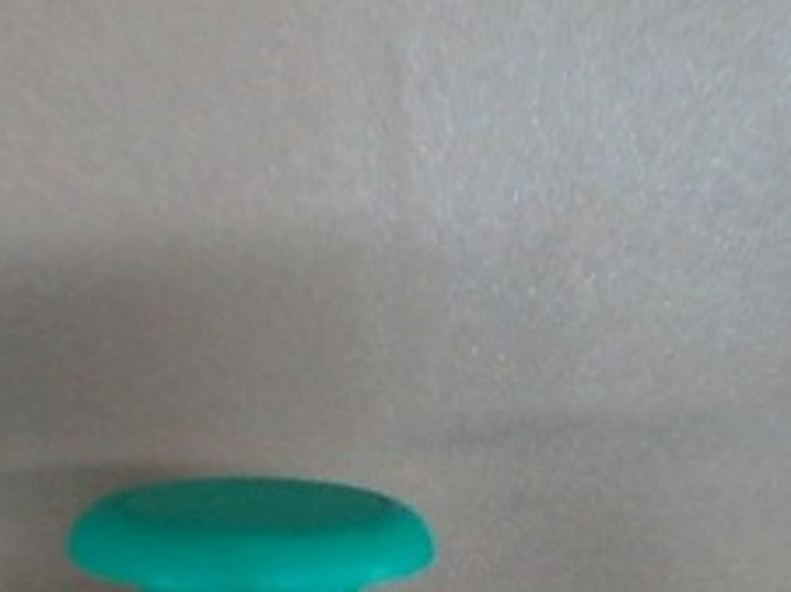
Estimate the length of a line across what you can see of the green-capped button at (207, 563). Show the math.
Physical span ≈ 3.7 cm
Edge pixels: (75, 563), (428, 563)
Apparent span = 428 - 75 = 353 px
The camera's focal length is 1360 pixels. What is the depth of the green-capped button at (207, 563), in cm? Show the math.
Distance = focal length · physical span / apparent span = 1360 · 3.7 / 353 = 14.3 cm
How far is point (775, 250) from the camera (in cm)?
20.1
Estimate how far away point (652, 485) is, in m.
0.205
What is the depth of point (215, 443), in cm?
20.1
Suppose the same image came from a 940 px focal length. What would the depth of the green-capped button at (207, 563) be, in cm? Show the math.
Distance = focal length · physical span / apparent span = 940 · 3.7 / 353 = 9.9 cm
